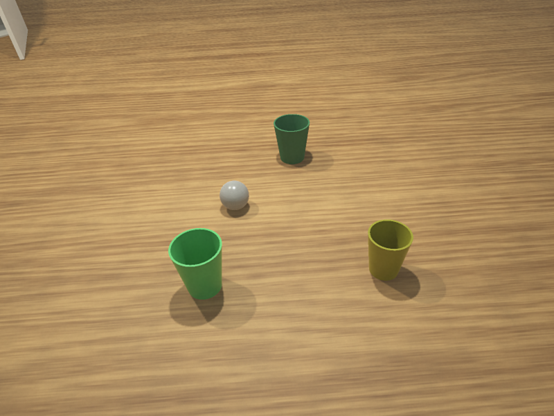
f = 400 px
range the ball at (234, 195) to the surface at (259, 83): 0.603 meters
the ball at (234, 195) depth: 0.745 meters
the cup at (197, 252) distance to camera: 0.637 meters
